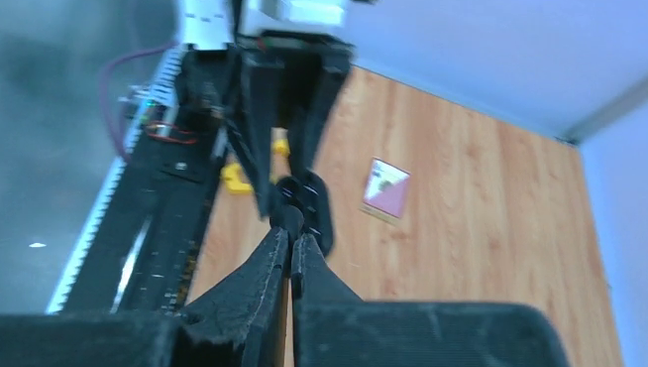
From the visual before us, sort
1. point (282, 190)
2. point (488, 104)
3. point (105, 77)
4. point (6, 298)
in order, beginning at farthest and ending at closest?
point (488, 104)
point (105, 77)
point (6, 298)
point (282, 190)

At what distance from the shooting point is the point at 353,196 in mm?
666

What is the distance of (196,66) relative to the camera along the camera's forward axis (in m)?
0.50

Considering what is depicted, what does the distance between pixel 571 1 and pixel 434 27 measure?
22.2cm

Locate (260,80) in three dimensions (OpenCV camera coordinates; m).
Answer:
(-0.039, -0.063, 0.260)

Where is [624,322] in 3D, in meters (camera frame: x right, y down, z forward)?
(0.515, 0.239, 0.737)

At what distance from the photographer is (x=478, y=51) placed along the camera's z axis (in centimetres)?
83.0

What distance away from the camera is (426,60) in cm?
86.4

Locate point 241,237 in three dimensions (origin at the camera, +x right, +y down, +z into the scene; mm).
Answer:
(-112, 73, 571)

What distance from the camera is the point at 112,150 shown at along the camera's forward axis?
56.4 centimetres

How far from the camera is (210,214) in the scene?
573 millimetres

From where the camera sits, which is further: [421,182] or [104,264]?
[421,182]

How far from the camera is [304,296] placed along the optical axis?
0.09 meters

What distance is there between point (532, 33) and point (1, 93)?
85.3cm

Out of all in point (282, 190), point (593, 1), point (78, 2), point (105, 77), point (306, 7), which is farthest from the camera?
point (593, 1)

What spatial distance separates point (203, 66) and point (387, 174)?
13.16 inches

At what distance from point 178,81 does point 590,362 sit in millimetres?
748

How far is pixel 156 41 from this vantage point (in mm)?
670

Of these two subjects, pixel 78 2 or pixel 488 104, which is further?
pixel 488 104

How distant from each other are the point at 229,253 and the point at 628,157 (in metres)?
0.78

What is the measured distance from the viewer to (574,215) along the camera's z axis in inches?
32.34

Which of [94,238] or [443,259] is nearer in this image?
[94,238]

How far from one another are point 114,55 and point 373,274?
50.7 cm
